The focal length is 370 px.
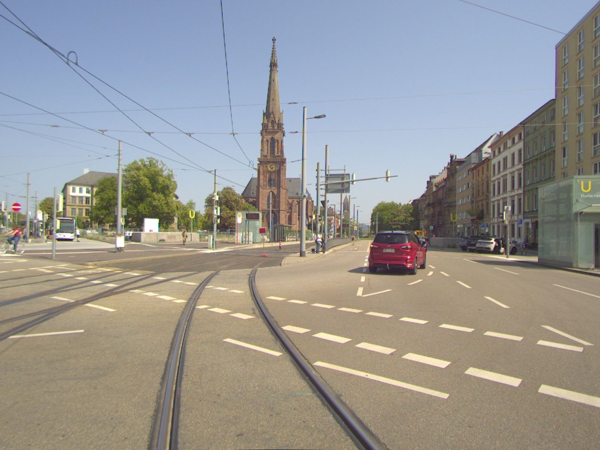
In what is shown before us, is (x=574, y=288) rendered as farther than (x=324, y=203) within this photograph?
No

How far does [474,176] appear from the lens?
246 feet

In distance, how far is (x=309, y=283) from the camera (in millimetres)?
10100

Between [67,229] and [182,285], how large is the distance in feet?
158

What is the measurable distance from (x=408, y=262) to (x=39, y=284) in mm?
11404

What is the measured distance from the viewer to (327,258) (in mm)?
18693

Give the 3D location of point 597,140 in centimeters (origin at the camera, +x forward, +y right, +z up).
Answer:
(3572, 2747, 754)

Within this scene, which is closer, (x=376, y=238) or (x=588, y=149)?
(x=376, y=238)

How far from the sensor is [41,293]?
7814 mm

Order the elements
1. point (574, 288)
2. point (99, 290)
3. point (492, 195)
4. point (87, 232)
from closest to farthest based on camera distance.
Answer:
point (99, 290) → point (574, 288) → point (492, 195) → point (87, 232)

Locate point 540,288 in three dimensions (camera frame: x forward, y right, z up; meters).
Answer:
(9.85, 6.18, -1.59)

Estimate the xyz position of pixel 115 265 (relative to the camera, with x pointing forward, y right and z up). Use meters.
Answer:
(13.87, -7.11, -1.50)

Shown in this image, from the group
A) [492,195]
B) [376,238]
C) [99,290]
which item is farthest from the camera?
[492,195]

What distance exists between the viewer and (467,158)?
80.7 metres

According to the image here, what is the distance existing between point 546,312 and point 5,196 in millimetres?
30098

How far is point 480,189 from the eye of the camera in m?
71.3

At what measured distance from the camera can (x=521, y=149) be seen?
52.9 meters

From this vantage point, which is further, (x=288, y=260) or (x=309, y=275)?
(x=288, y=260)

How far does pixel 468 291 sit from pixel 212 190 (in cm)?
2576

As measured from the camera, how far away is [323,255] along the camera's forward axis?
69.0 ft

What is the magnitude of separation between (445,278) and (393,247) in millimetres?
2275

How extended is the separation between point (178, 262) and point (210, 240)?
19.6 metres

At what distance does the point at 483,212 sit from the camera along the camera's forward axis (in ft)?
228
